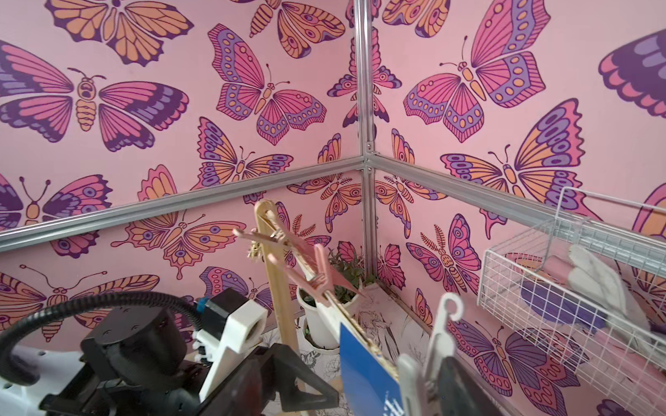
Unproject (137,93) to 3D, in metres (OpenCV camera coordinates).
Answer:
(-0.386, -0.210, 0.581)

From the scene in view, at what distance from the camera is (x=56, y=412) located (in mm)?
269

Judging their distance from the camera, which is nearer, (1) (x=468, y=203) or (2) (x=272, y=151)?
(1) (x=468, y=203)

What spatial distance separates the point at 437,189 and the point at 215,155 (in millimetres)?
507

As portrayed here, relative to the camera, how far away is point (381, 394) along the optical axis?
0.577ft

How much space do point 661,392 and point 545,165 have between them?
294 millimetres

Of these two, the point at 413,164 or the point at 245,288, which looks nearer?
the point at 413,164

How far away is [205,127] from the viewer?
64.6 cm

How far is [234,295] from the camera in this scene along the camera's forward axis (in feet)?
0.853

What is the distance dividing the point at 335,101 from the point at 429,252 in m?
0.448

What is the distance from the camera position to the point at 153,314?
0.877 feet

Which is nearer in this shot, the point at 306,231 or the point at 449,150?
the point at 449,150

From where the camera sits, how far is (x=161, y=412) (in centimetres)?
27.7

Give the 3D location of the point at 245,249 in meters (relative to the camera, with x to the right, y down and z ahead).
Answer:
(-0.234, 0.105, 0.763)

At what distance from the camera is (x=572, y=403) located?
0.439 m

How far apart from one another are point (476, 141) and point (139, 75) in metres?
0.663

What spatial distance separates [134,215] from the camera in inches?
24.18

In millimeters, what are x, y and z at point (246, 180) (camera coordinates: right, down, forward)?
(-212, -62, 703)

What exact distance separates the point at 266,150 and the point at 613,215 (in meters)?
0.669

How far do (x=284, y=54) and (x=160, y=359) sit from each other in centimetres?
62.3

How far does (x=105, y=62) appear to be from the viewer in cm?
55.0

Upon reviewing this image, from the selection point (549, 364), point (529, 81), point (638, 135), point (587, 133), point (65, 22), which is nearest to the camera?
point (638, 135)

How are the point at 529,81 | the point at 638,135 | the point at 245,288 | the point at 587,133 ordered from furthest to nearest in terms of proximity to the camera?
1. the point at 245,288
2. the point at 529,81
3. the point at 587,133
4. the point at 638,135
